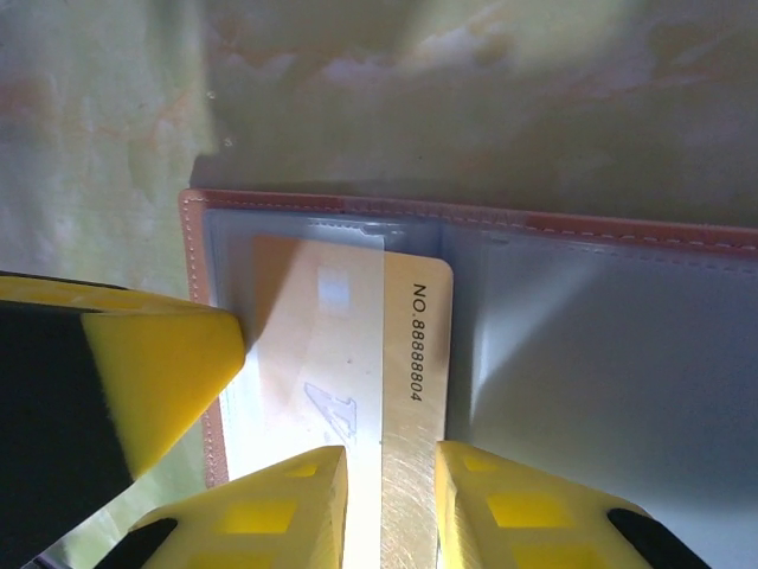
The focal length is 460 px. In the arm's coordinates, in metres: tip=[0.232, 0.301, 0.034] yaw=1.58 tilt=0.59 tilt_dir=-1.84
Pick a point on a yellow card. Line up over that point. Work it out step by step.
Yellow card: pixel (415, 344)
Spot straight below the gripper: (423, 432)
Offset right in the image ~ -0.002 m
Offset up in the image ~ 0.021 m
Image right, in the arm's axes = (cos(yaw), sin(yaw)) = (cos(1.58), sin(1.58)) = (-0.009, 1.000)
Image up, in the arm's axes = (-sin(yaw), cos(yaw)) = (-1.000, -0.009)
Move = offset right * image right + offset up * image up = -0.002 * (-0.009, 1.000) + 0.021 * (-1.000, -0.009) = (-0.021, -0.002) m
Target = tip + move = (0.232, 0.301) + (-0.021, -0.002) = (0.211, 0.299) m
Length of the move = sqrt((-0.021)**2 + (-0.002)**2) = 0.021 m
Already lined up (within 0.02 m)? 0.021 >= 0.02, so no
